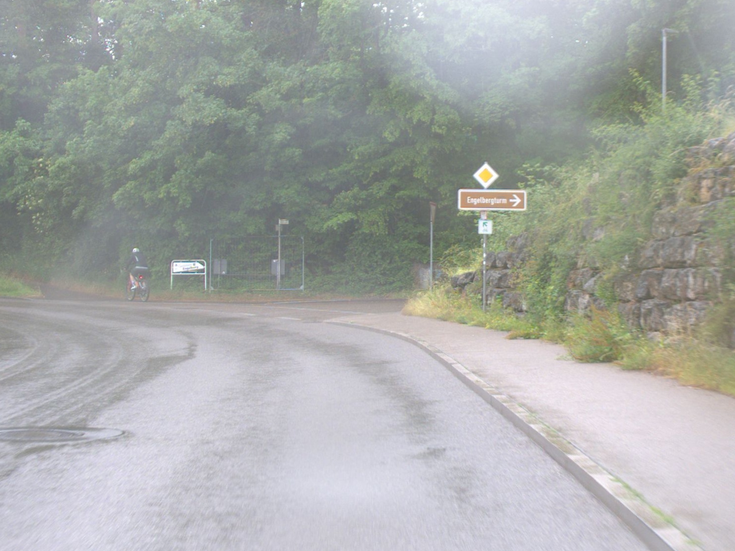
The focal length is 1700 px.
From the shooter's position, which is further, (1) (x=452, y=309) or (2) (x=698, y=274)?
(1) (x=452, y=309)

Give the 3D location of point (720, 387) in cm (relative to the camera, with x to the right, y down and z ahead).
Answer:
(380, 120, 1827)

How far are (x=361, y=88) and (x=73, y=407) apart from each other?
4552 cm

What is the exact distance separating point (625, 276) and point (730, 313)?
8.01 m

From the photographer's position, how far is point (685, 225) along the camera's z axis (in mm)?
23943

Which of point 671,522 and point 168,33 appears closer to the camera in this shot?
point 671,522

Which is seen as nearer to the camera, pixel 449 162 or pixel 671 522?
pixel 671 522

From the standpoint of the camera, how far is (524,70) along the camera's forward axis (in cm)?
5543

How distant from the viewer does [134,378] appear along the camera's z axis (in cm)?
2187

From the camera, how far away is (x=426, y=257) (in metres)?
56.1

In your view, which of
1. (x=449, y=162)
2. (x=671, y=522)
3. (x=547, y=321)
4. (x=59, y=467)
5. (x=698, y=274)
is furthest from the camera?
(x=449, y=162)

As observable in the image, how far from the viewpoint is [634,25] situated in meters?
52.7

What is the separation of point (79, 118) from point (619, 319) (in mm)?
42873

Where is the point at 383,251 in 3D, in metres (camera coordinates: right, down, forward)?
(0.52, -0.77, 56.24)

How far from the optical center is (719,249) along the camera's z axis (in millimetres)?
18573

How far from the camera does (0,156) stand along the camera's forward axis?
6900 cm

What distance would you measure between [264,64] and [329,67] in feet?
8.94

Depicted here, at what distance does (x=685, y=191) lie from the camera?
81.3ft

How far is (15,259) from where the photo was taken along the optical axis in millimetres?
69698

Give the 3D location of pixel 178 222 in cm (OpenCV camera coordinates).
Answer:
(-651, -181, 5871)

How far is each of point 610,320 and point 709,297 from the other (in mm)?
4540

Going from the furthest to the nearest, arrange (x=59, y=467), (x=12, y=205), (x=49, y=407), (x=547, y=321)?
1. (x=12, y=205)
2. (x=547, y=321)
3. (x=49, y=407)
4. (x=59, y=467)

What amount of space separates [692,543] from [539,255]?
90.2 ft
